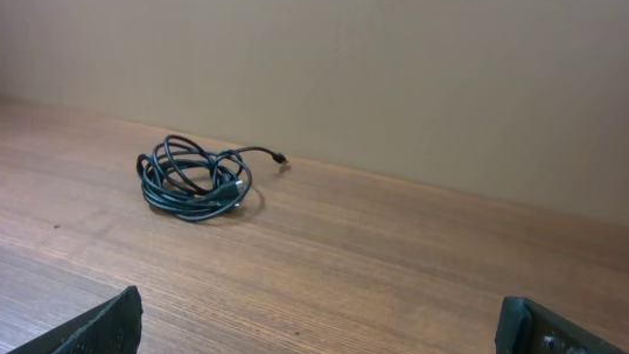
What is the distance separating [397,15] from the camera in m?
0.549

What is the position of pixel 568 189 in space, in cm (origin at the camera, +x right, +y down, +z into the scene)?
(38.6, 2.0, 55.8)

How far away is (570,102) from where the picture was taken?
0.515 m

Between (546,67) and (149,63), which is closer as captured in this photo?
(546,67)

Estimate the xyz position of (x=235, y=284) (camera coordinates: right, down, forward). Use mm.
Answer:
(-78, 105, 374)

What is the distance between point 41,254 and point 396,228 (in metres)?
0.398

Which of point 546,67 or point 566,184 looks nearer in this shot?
point 546,67

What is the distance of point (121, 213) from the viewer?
471mm

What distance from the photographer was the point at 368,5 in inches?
21.92

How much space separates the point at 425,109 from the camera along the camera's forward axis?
1.922ft

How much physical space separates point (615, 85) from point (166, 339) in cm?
61.0

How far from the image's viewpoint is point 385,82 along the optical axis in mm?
590

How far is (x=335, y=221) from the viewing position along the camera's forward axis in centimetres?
49.2

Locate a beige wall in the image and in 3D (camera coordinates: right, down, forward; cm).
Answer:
[423, 60], at (16.3, -17.5, 56.0)

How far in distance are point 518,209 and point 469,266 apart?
0.663 ft

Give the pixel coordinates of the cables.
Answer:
(191,179)

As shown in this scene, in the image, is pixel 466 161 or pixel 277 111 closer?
pixel 466 161

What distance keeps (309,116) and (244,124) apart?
0.431 feet

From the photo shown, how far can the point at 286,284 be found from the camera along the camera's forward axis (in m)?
0.379
